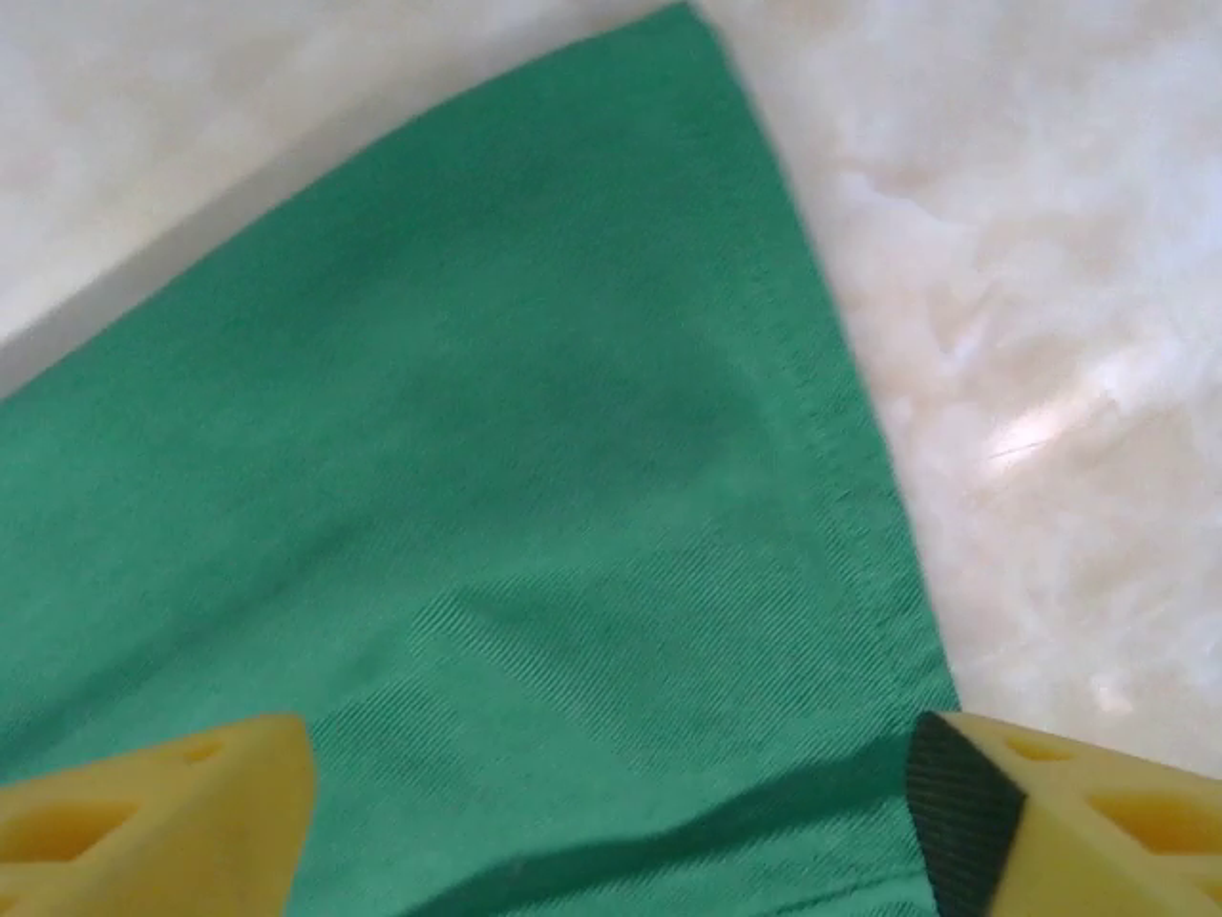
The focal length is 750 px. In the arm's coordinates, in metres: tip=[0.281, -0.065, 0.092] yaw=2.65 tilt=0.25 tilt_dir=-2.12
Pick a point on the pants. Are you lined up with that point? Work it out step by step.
Pants: pixel (478, 478)
Where the gripper would land: (607, 545)
Gap right in the image ~ -0.030 m
Gap up in the image ~ 0.016 m
Image right, in the arm's axes = (cos(yaw), sin(yaw)) = (cos(2.65), sin(2.65)) = (-0.882, 0.472)
Image up, in the arm's axes = (-sin(yaw), cos(yaw)) = (-0.472, -0.882)
Move = gap right * image right + gap up * image up = -0.030 * (-0.882, 0.472) + 0.016 * (-0.472, -0.882) = (0.019, -0.028) m
Goal = tip + move = (0.281, -0.065) + (0.019, -0.028) = (0.300, -0.093) m
Length of the move = sqrt(0.019**2 + (-0.028)**2) = 0.034 m
Lined up (within 0.02 m)? 0.034 >= 0.02, so no
